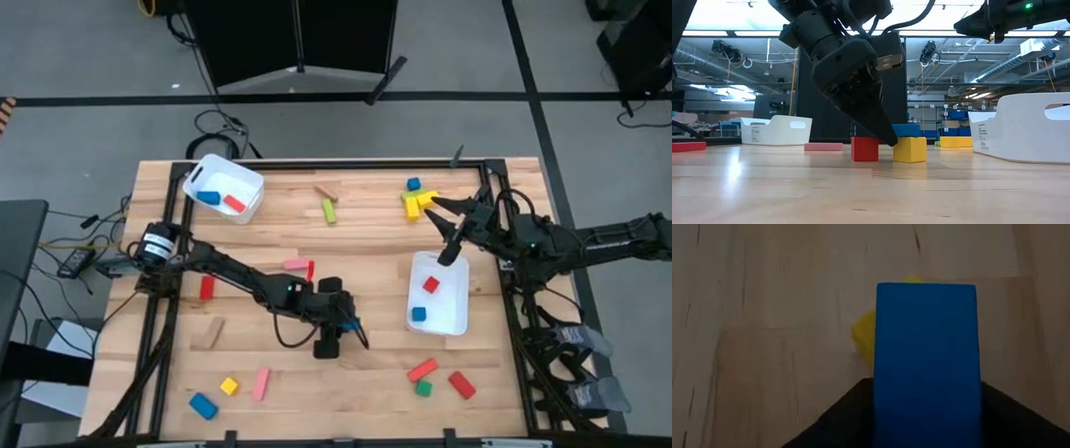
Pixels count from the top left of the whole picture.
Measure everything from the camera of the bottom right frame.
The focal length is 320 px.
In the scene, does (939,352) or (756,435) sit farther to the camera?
(756,435)

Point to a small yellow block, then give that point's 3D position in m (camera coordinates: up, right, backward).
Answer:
[864, 331], at (0.002, -0.003, -0.130)

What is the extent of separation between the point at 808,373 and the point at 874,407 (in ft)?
0.18

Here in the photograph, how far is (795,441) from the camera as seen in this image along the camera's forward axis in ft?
0.22

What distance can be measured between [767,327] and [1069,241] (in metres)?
0.15

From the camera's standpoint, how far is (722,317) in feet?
0.47

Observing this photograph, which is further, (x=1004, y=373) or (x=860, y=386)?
(x=1004, y=373)

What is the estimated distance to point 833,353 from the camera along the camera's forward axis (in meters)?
0.14

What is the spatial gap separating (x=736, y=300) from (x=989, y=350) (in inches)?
4.48

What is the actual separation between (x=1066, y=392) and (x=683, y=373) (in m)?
0.16

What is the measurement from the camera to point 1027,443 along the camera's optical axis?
6.2 cm

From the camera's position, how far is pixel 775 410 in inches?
5.18

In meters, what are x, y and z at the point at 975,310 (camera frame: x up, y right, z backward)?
(0.008, 0.031, -0.094)

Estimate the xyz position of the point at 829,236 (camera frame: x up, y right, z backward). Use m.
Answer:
(0.047, -0.019, -0.153)

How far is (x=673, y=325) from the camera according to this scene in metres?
0.14

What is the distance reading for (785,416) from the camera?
0.429 feet

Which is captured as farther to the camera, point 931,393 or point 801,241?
point 801,241

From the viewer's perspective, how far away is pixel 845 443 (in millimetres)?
64

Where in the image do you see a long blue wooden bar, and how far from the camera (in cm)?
(926, 388), 8.9 cm
